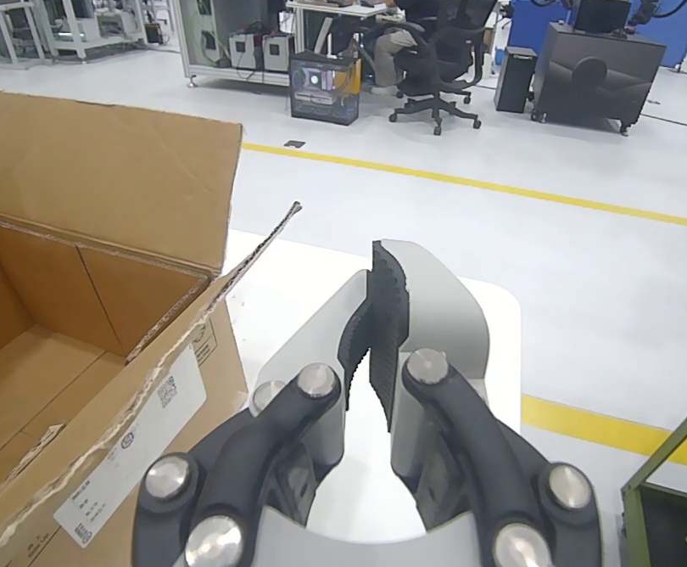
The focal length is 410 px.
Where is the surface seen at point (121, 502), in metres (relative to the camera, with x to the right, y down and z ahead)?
(-0.146, 0.144, 0.275)

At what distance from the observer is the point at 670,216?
1.932 meters

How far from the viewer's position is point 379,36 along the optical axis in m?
3.159

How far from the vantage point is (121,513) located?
0.917 ft

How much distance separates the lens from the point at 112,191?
14.31 inches

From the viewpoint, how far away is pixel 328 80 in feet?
8.732

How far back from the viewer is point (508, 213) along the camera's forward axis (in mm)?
1922

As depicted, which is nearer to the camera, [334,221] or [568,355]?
[568,355]

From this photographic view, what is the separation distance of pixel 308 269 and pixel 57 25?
5133 millimetres

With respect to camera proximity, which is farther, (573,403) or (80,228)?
(573,403)

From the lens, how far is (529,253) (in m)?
1.673

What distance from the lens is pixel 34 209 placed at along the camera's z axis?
1.282 feet

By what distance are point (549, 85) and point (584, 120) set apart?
0.473 m

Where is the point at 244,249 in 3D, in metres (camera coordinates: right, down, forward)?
(-0.156, -0.052, 0.645)

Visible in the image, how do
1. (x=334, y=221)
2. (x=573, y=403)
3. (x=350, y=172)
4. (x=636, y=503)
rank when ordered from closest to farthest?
1. (x=636, y=503)
2. (x=573, y=403)
3. (x=334, y=221)
4. (x=350, y=172)

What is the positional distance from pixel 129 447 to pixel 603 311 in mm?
1562

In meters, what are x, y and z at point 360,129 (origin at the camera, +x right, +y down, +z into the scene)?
(0.091, -1.035, 2.716)

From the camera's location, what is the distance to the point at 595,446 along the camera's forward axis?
100.2 centimetres

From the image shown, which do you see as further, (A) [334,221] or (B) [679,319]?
(A) [334,221]

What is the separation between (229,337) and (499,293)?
0.371 meters

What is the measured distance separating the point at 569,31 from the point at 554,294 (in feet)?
7.533

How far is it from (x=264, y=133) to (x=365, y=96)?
1136 millimetres

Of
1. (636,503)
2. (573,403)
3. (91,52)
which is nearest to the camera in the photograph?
(636,503)
